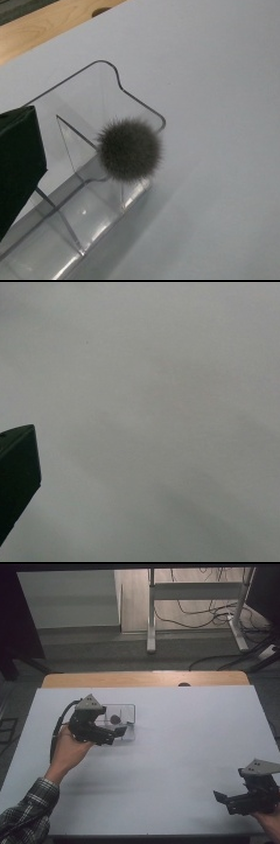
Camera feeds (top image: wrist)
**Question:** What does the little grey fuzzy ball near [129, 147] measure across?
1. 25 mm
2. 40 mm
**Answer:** 1

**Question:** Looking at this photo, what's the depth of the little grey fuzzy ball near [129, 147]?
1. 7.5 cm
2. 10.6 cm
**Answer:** 2

